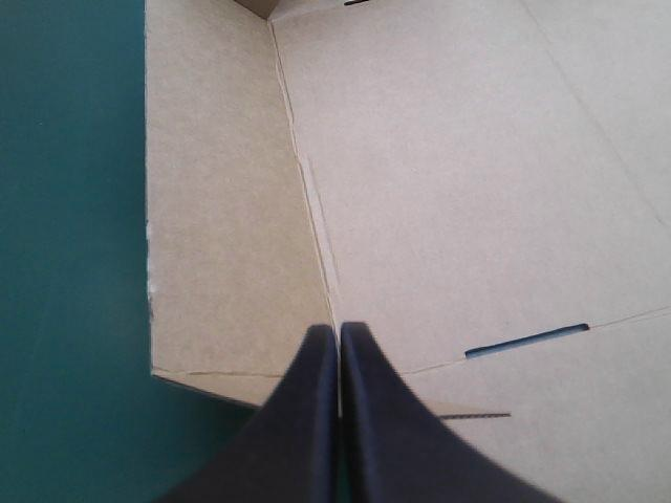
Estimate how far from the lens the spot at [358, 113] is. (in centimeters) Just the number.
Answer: 34.1
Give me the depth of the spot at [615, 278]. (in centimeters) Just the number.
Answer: 27.0
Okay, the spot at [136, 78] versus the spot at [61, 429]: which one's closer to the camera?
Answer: spot at [61, 429]
